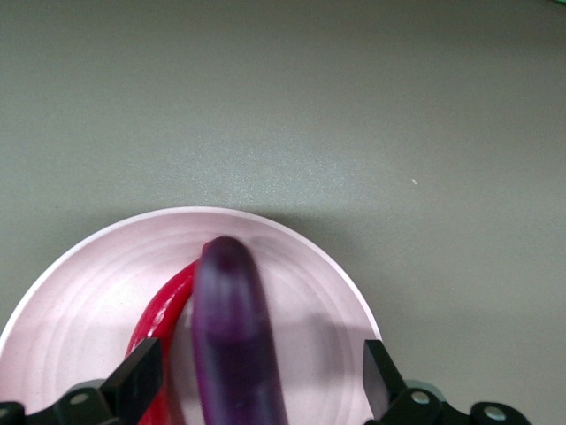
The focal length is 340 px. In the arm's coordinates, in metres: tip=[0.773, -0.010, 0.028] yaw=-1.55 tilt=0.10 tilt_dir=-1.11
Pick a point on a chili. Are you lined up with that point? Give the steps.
Chili: pixel (164, 311)
Spot straight below the gripper: (264, 345)
Gap right in the image ≈ -0.052 m
Gap up in the image ≈ 0.014 m
Image right, in the arm's axes = (cos(yaw), sin(yaw)) = (cos(-1.55), sin(-1.55)) = (0.021, -1.000)
Image up, in the arm's axes = (-sin(yaw), cos(yaw)) = (1.000, 0.021)
Move = gap right × image right + gap up × image up = -0.052 × (0.021, -1.000) + 0.014 × (1.000, 0.021) = (0.013, 0.052) m
Goal = tip + move = (0.773, -0.010) + (0.013, 0.052) = (0.786, 0.042) m
Distance to move = √(0.013² + 0.052²) = 0.054 m
Lined up (within 0.02 m)? 0.054 ≥ 0.02, so no
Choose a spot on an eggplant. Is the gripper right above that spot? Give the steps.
Eggplant: pixel (234, 336)
Spot straight below the gripper: (264, 345)
Gap right in the image ≈ -0.014 m
Gap up in the image ≈ 0.008 m
Image right, in the arm's axes = (cos(yaw), sin(yaw)) = (cos(-1.55), sin(-1.55)) = (0.021, -1.000)
Image up, in the arm's axes = (-sin(yaw), cos(yaw)) = (1.000, 0.021)
Move = gap right × image right + gap up × image up = -0.014 × (0.021, -1.000) + 0.008 × (1.000, 0.021) = (0.008, 0.014) m
Goal = tip + move = (0.773, -0.010) + (0.008, 0.014) = (0.781, 0.004) m
Distance to move = √(0.008² + 0.014²) = 0.016 m
Lined up (within 0.02 m)? 0.016 < 0.02, so yes
